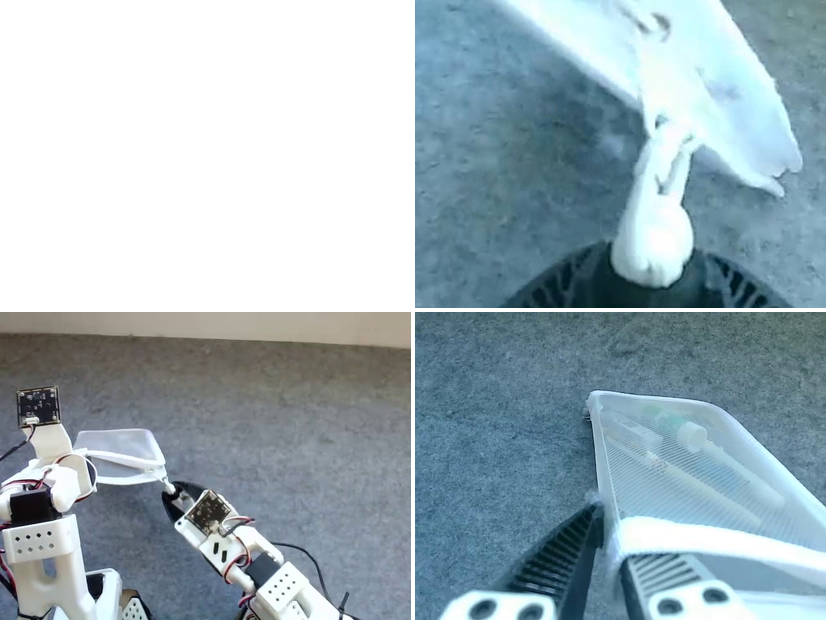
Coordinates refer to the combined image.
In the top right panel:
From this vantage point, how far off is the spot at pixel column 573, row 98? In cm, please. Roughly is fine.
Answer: Depth: 32 centimeters.
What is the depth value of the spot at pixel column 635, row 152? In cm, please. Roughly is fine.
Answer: Looks like 30 centimeters.
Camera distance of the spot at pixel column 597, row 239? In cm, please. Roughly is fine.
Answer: About 26 centimeters from the camera.
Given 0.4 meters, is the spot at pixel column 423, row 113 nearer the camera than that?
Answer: yes
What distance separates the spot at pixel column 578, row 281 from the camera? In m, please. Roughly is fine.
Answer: 0.12 meters.
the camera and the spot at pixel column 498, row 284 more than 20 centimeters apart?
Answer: yes
